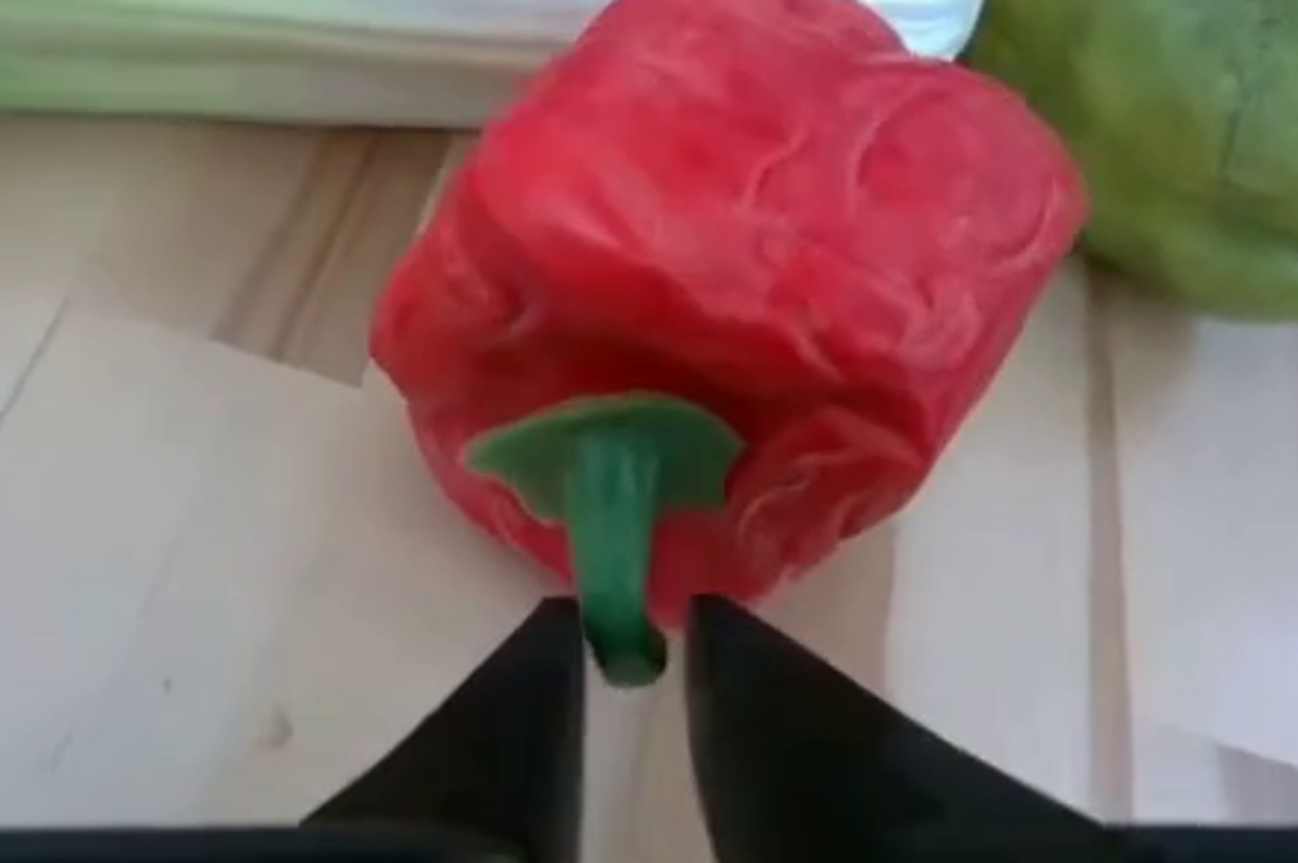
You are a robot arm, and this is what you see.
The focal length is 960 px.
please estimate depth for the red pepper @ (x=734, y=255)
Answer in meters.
0.089 meters
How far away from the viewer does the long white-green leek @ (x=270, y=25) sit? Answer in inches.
5.2 inches
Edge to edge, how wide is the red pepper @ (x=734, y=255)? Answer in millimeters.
73 millimeters
